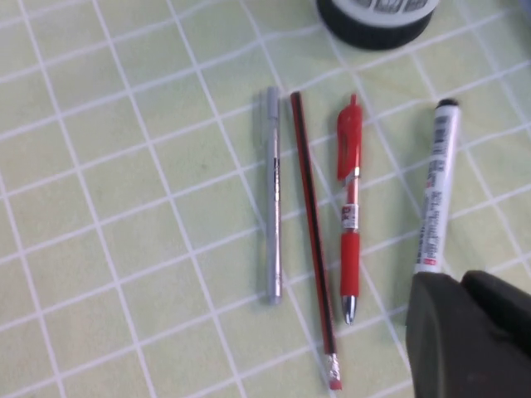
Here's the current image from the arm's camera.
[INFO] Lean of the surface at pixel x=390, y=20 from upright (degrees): 7 degrees
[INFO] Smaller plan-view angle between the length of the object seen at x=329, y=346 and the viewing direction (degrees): 9 degrees
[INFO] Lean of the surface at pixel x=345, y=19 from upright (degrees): 0 degrees
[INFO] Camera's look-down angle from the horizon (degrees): 75 degrees
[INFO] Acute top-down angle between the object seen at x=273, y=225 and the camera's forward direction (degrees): 3 degrees
